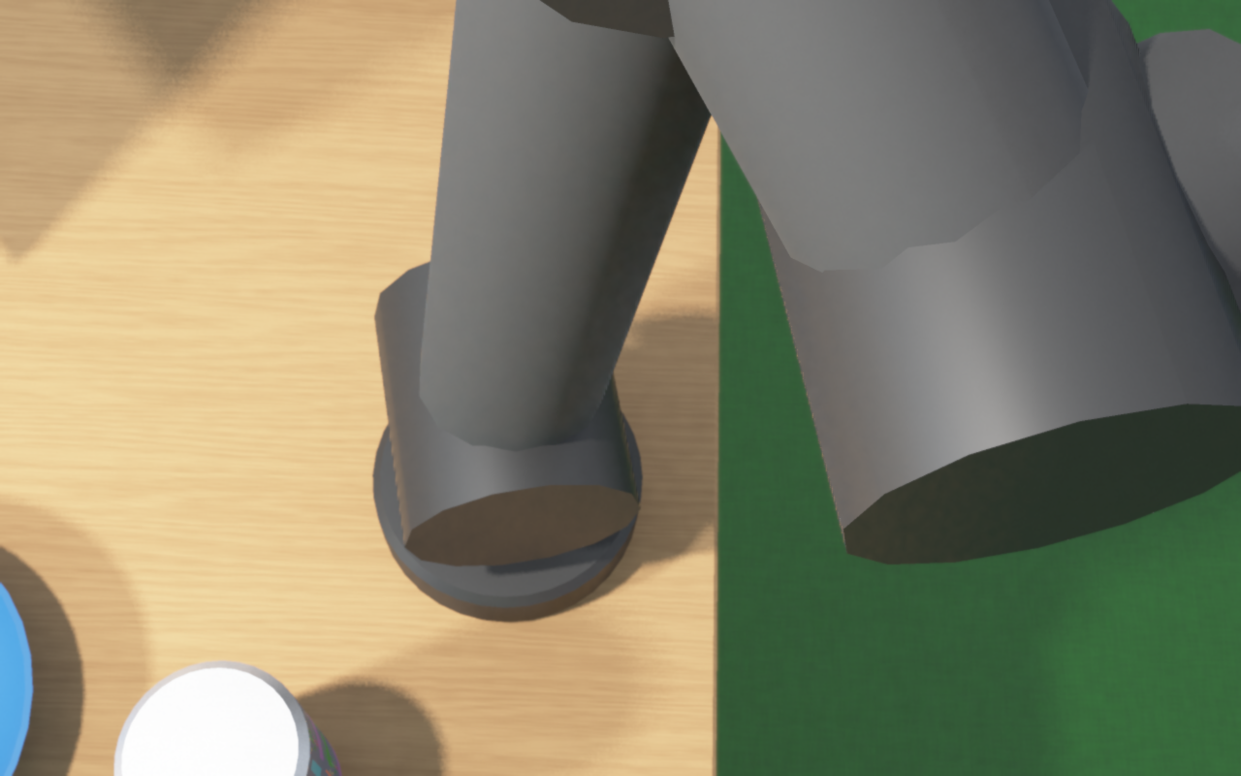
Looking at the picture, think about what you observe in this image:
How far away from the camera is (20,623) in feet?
2.125

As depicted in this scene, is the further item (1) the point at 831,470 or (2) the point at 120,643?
(2) the point at 120,643

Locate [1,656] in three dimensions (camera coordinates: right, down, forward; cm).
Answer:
(-27.8, 12.1, 65.9)

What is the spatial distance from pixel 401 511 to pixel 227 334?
20.6 centimetres

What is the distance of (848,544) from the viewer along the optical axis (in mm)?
333

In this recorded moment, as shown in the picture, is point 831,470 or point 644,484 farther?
point 644,484

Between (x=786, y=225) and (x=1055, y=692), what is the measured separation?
1350 millimetres

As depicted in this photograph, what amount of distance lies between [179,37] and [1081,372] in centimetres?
66.1

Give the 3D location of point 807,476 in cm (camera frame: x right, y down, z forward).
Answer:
(20.8, 9.9, 163.6)

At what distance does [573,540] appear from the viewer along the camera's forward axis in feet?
2.062

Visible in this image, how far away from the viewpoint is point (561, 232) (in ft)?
1.357

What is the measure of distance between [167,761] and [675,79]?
0.351 metres

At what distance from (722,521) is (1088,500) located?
4.202 ft

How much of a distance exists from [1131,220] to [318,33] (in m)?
0.616

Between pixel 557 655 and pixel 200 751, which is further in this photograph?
pixel 557 655

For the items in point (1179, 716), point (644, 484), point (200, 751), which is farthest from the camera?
point (1179, 716)

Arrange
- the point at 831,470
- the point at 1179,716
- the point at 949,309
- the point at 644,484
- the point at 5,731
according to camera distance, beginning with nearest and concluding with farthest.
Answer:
1. the point at 949,309
2. the point at 831,470
3. the point at 5,731
4. the point at 644,484
5. the point at 1179,716

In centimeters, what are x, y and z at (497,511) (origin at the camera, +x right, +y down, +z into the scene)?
(-4.8, 4.8, 57.5)

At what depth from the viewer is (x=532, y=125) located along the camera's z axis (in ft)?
1.218

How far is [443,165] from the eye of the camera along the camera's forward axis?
1.416 ft

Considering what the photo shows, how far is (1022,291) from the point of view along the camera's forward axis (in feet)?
0.958

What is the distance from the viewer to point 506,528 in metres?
0.596

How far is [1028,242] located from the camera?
29.5 cm
